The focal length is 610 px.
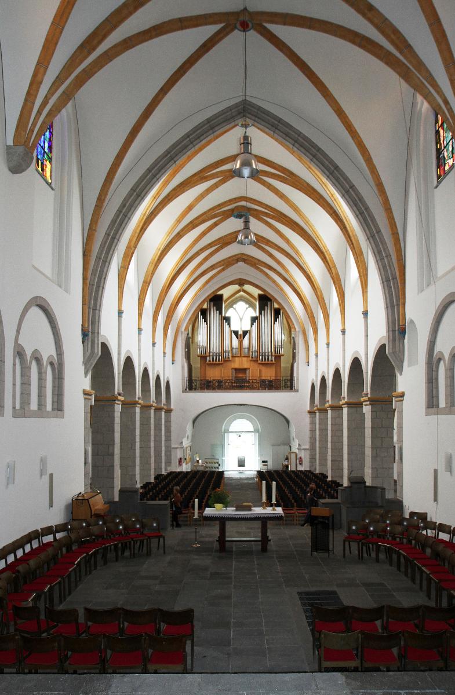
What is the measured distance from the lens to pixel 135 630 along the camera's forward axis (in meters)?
7.15

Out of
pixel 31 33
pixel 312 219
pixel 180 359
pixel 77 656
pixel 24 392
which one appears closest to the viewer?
pixel 77 656

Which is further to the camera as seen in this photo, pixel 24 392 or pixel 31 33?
pixel 24 392

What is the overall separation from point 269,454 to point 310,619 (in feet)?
103

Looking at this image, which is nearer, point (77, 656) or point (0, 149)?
point (77, 656)

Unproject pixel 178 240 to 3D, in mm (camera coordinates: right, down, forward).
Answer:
(-1924, -4200, 23844)

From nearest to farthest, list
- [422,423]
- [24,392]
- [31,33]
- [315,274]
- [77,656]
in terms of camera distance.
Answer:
[77,656]
[31,33]
[24,392]
[422,423]
[315,274]

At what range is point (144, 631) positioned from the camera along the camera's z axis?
7.03m

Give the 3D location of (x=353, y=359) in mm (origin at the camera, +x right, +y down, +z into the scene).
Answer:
(4337, 408, 20953)

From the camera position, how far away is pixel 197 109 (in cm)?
1535

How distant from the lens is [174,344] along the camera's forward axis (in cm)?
3338

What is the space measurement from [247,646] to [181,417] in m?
26.7

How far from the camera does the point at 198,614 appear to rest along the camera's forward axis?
9.05 m

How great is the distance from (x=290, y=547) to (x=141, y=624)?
788cm

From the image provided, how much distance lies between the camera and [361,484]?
16922 mm

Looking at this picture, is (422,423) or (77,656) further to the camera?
(422,423)

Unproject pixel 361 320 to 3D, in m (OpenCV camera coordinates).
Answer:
(4.34, -0.87, 19.78)

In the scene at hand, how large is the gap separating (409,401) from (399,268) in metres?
3.34

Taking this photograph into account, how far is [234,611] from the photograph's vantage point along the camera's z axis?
30.2 ft

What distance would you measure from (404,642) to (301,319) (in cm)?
2770

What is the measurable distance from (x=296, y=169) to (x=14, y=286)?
11.9 metres

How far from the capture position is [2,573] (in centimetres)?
844

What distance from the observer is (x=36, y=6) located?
926cm
